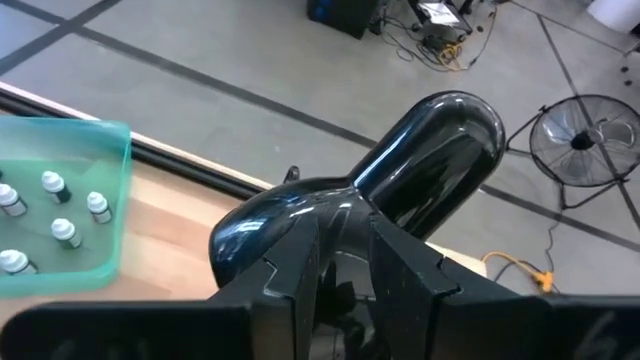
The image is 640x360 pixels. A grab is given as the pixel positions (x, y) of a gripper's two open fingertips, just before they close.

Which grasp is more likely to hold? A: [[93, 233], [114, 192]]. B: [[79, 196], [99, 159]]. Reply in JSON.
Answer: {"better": "A", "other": "misses"}

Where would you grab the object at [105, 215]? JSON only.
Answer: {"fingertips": [[72, 222], [125, 201]]}

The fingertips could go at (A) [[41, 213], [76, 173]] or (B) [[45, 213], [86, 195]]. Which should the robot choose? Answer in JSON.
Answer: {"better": "A", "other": "misses"}

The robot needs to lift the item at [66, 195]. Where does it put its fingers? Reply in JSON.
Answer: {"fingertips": [[38, 199], [77, 184]]}

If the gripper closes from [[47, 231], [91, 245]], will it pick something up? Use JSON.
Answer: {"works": true}

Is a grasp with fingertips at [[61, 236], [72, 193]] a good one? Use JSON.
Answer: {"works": false, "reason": "finger_hits_object"}

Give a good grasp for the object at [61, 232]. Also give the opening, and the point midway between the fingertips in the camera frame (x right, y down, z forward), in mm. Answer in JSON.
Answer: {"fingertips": [[48, 249], [89, 228]], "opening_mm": 40, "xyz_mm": [-268, 65, 347]}

